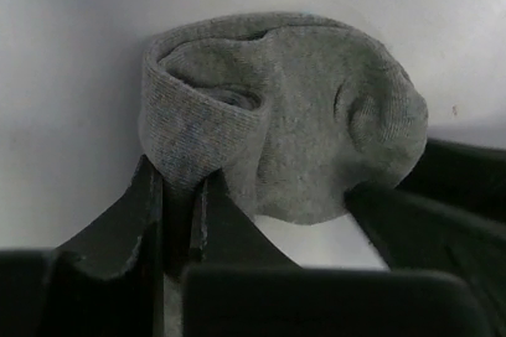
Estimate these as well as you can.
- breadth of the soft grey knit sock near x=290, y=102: 7.3 cm
